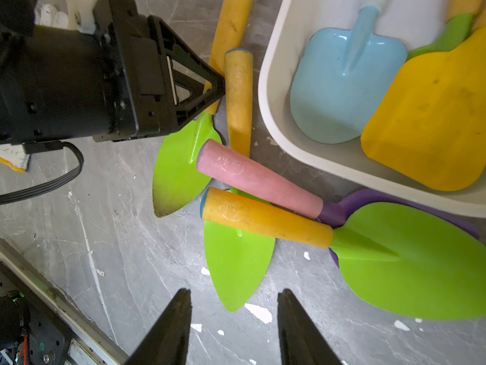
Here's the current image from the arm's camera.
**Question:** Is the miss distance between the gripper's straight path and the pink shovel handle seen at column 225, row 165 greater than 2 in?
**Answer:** No.

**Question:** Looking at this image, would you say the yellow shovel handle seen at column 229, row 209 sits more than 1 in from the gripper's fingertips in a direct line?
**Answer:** Yes.

